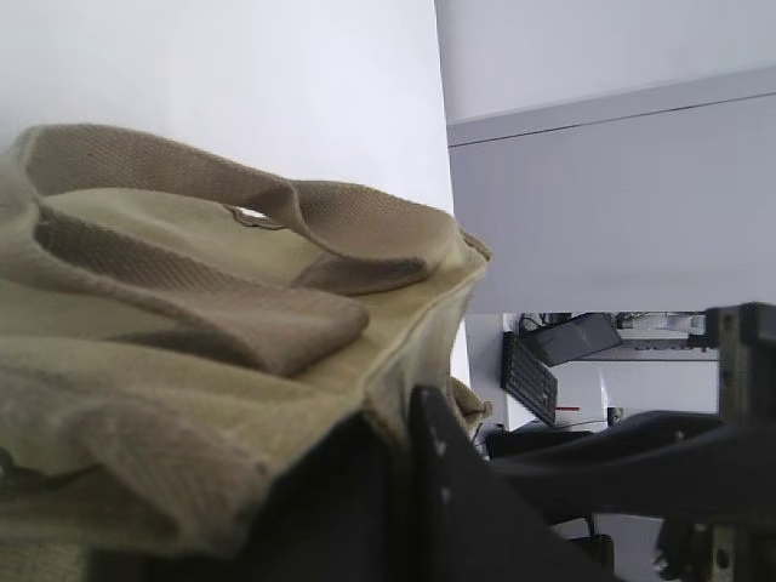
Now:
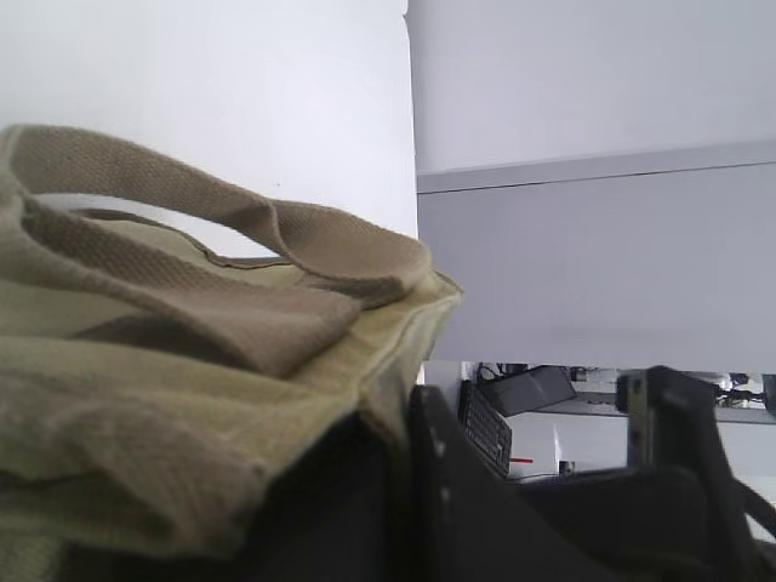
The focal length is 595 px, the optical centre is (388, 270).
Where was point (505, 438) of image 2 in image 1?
[550, 387]
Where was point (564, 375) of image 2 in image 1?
[609, 322]
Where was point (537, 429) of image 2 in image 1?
[583, 377]
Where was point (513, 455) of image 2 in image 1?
[559, 403]
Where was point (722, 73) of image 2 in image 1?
out of view
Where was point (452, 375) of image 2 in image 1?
[494, 327]
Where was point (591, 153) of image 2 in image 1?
[632, 87]
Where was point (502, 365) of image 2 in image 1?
[545, 315]
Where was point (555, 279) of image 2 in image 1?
[597, 224]
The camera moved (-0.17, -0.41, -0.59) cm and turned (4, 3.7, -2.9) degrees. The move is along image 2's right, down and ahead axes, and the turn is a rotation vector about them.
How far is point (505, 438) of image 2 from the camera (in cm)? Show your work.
Match in image 1: (550, 387)
Lens distortion: small
Corrected for the turn = (550, 387) rotated by (-4, -3.7, 2.9) degrees = (505, 436)
Shift in y = 436 − 438 = -2 px, too small to triangulate
Depth by eye ≈ 140.8 cm
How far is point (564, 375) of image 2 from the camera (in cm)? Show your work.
Match in image 1: (609, 322)
Lens distortion: small
Corrected for the turn = (609, 322) rotated by (-4, -3.7, 2.9) degrees = (564, 373)
Shift in y = 373 − 375 = -2 px, too small to triangulate
Depth by eye ≈ 142.9 cm
